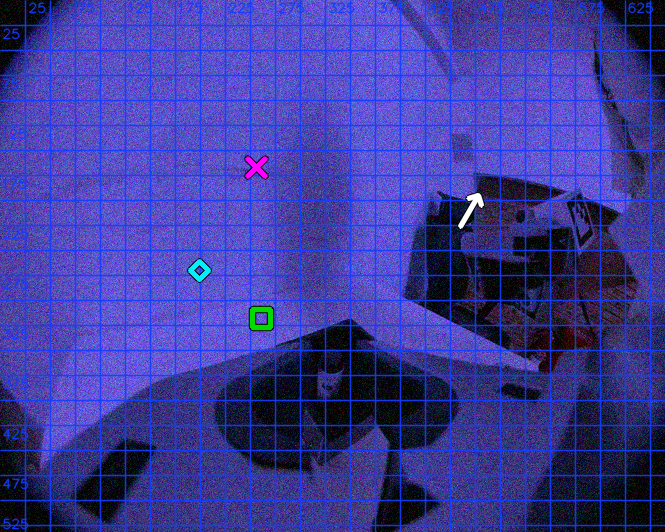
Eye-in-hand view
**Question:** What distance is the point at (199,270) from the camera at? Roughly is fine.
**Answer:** 11 in.

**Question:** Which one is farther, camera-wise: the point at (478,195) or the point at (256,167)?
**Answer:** The point at (478,195).

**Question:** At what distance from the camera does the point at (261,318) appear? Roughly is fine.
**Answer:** 12 in.

